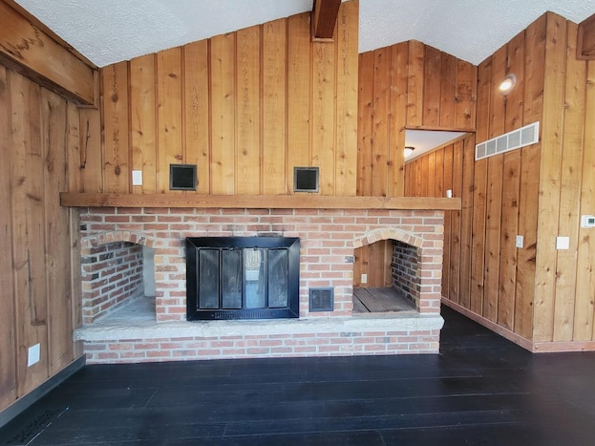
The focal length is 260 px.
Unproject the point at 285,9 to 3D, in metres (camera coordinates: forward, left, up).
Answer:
(2.04, 0.10, 1.68)

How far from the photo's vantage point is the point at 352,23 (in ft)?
7.17

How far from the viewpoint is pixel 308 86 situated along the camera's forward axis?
85.3 inches

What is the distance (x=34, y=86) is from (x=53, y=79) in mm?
156

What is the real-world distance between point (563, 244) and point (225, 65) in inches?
131

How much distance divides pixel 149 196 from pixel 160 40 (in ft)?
3.89

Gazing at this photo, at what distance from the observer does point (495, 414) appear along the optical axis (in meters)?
1.60

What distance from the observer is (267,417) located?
1.57 m

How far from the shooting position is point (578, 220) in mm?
2329

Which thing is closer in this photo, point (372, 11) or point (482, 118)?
point (372, 11)

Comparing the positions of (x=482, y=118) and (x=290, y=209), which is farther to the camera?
(x=482, y=118)

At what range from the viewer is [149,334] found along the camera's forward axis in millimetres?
2086

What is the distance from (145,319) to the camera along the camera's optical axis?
7.24ft

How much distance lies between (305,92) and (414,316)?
214cm

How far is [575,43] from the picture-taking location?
226cm

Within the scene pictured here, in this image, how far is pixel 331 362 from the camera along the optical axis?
216cm

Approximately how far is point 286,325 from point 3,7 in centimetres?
260

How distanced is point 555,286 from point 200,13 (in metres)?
3.70

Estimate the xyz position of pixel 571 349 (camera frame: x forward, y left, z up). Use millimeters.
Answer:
(2365, -2515, -1155)

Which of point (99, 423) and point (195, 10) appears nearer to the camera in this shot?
point (99, 423)

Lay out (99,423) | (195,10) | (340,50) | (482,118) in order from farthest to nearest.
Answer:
(482,118) → (340,50) → (195,10) → (99,423)

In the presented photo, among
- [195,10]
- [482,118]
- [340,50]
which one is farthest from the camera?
[482,118]

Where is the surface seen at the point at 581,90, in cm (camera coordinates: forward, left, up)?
(228, -251, 118)
